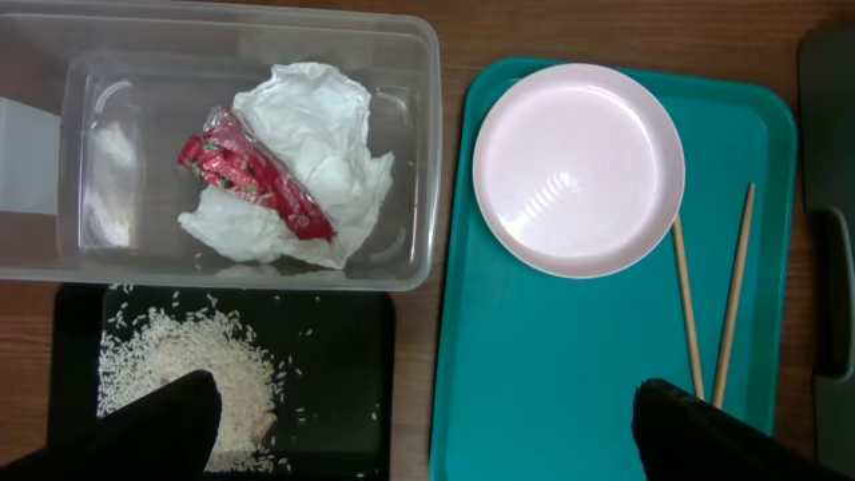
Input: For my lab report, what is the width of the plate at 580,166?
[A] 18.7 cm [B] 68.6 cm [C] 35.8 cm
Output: [A] 18.7 cm
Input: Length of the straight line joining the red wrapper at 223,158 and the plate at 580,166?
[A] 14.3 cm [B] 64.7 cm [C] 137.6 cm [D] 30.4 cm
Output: [D] 30.4 cm
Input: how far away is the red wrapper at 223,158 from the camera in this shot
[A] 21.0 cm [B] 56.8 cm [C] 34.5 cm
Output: [C] 34.5 cm
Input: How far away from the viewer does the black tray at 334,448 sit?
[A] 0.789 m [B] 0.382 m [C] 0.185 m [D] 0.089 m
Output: [B] 0.382 m
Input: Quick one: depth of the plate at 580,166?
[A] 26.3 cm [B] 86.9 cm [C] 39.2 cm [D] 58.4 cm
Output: [C] 39.2 cm
